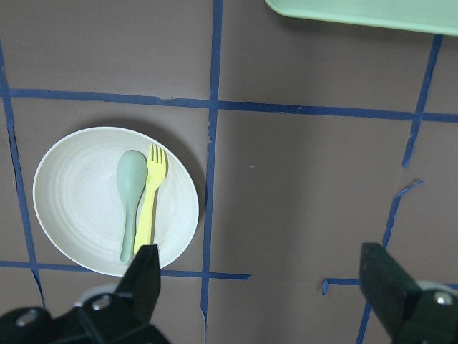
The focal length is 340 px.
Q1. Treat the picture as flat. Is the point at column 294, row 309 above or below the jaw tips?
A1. Below.

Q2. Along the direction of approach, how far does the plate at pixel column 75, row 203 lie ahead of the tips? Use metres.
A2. 0.254 meters.

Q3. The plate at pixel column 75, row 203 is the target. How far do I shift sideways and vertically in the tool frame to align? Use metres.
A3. 0.219 meters to the left and 0.058 meters down.

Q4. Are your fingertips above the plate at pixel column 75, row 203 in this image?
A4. No.

